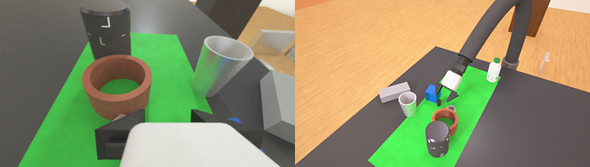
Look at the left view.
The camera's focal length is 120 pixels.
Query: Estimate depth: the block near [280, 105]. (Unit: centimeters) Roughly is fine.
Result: 18 centimeters
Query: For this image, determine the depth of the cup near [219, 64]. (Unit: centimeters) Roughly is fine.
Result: 16 centimeters
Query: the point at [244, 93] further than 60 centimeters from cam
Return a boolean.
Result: false
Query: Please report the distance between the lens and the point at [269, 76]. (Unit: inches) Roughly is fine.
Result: 9 inches
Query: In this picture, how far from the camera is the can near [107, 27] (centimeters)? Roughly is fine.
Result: 17 centimeters
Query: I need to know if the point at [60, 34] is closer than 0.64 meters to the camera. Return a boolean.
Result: true
